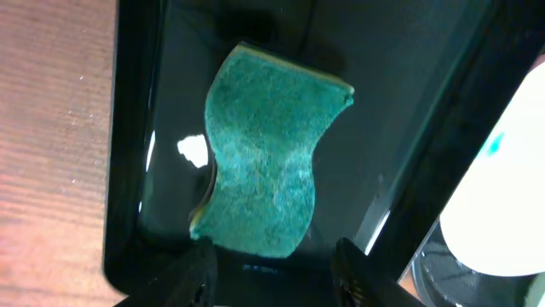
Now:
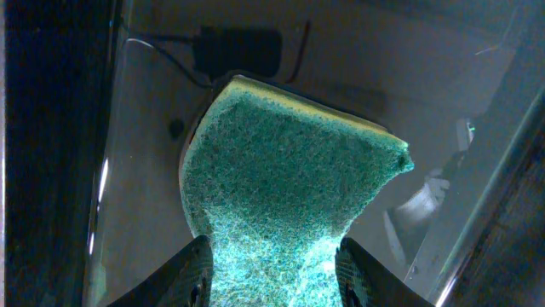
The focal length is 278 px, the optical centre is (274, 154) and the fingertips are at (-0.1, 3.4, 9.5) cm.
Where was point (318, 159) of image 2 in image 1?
[291, 95]
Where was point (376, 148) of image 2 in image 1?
[329, 90]
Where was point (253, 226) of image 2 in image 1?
[251, 139]
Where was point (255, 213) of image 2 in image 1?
[252, 130]
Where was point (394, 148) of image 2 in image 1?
[342, 90]
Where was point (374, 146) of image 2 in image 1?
[327, 88]
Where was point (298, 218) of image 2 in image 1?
[279, 134]
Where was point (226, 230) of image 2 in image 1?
[233, 144]
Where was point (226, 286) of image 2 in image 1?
[234, 184]
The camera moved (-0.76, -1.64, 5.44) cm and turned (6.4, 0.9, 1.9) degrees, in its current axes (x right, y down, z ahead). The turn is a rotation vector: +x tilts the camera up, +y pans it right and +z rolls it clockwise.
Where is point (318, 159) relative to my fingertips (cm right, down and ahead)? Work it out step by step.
Same point in image 1: (291, 95)
Lens distortion: small
With the camera's turn undone = (291, 95) rotated by (-6.4, -0.9, -1.9) degrees = (285, 126)
Disparity in x = 285 - 318 = -33 px
Pixels from centre = 285 - 274 = 11 px
Depth = (focal length * move right - pixels from centre * move ahead) / disparity = (278 * (-0.76) - 11 * 5.44) / (-33) = (-211.28 - 59.84) / (-33) = -271.12 / (-33) = 8.2 cm
Right of the camera = (x - centre x) * depth / focal length = (318 - 274) * 8.2 / 278 = 1.3 cm
Down from the camera = (y - centre y) * depth / focal length = (159 - 154) * 8.2 / 278 = 0.1 cm
Offset = (right, down, depth) - fingertips = (1.3, 0.1, 8.2) - (-0.1, 3.4, 9.5) = (1.4, -3.3, -1.3) cm
If I closed now, would that point be between the fingertips? no
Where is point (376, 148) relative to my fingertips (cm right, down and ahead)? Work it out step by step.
Same point in image 1: (329, 90)
Lens distortion: small
With the camera's turn undone = (329, 90) rotated by (-6.4, -0.9, -1.9) degrees = (322, 120)
Disparity in x = 322 - 376 = -54 px
Pixels from centre = 322 - 274 = 48 px
Depth = (focal length * move right - pixels from centre * move ahead) / disparity = (278 * (-0.76) - 48 * 5.44) / (-54) = (-211.28 - 261.12) / (-54) = -472.4 / (-54) = 8.7 cm
Right of the camera = (x - centre x) * depth / focal length = (376 - 274) * 8.7 / 278 = 3.2 cm
Down from the camera = (y - centre y) * depth / focal length = (148 - 154) * 8.7 / 278 = -0.2 cm
Offset = (right, down, depth) - fingertips = (3.2, -0.2, 8.7) - (-0.1, 3.4, 9.5) = (3.3, -3.6, -0.8) cm
If I closed now, would that point be between the fingertips? no
